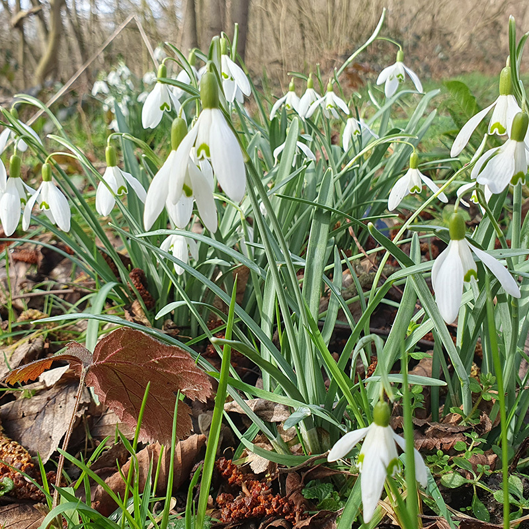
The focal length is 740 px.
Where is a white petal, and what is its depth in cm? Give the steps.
Location: (227, 157)
Opposite edges: (214, 108), (238, 202)
Apparent size = √((238 - 214)² + (202 - 108)²) = 97 px
True size ≈ 2.5 cm
Distance from the camera = focal length × true size / apparent size = 740 × 2.5 / 97 = 19.1 cm
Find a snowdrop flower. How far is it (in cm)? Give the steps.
Location: (211, 147)
Opposite edges: (208, 72), (233, 200)
Apparent size = √((233 - 208)² + (200 - 72)²) = 130 px
True size ≈ 3.5 cm
Distance from the camera = focal length × true size / apparent size = 740 × 3.5 / 130 = 19.9 cm
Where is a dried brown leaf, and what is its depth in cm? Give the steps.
Location: (133, 376)
Opposite edges: (96, 346), (190, 420)
Apparent size = √((190 - 96)² + (420 - 346)²) = 120 px
True size ≈ 4.1 cm
Distance from the camera = focal length × true size / apparent size = 740 × 4.1 / 120 = 25.3 cm
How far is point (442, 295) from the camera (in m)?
0.211
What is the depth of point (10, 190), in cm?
31.6
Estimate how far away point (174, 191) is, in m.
0.199
